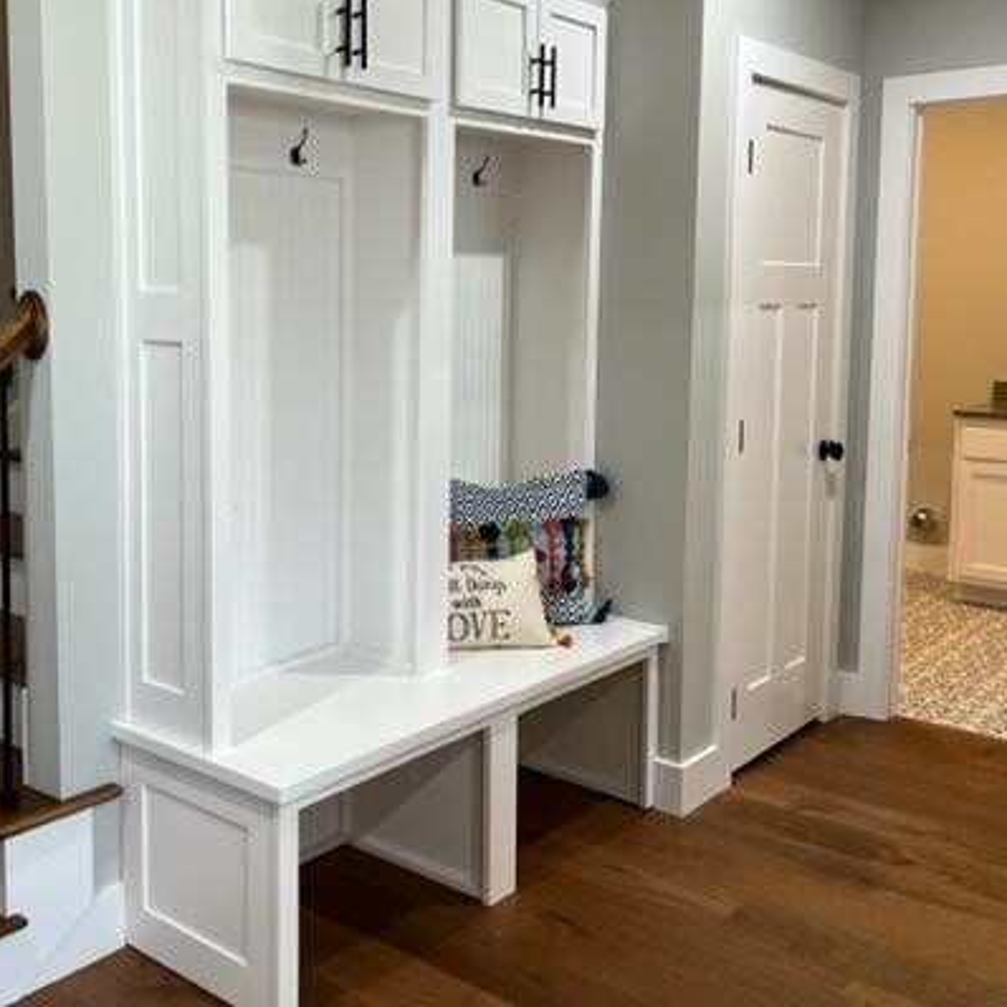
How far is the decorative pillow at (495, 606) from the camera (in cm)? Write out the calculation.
Opposite edges: (447, 631), (553, 632)
True size ≈ 27.0 cm
Size in pixels = sqrt((553 - 447)^2 + (632 - 631)^2) = 106 px
Focal length ≈ 1210 px
Depth = focal length * true size / size in pixels = 1210 * 27.0 / 106 = 308.2 cm
